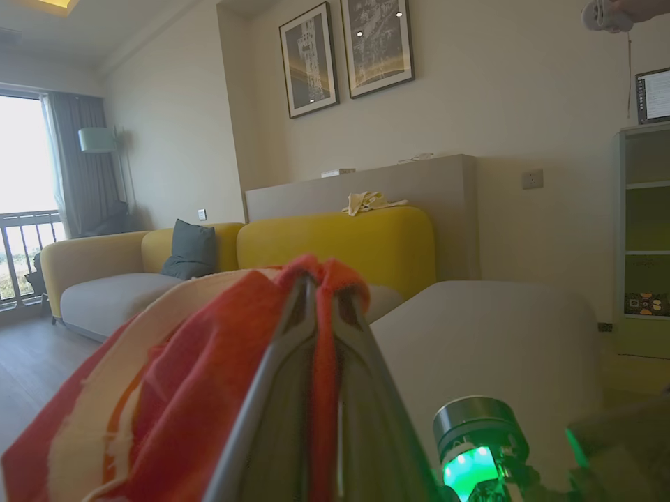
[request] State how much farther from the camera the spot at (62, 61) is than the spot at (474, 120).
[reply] 3.8 ft.
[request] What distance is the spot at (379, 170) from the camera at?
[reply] 5.3 ft.
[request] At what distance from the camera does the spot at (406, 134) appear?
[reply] 5.9 ft.
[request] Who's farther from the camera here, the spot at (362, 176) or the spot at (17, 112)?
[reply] The spot at (17, 112).
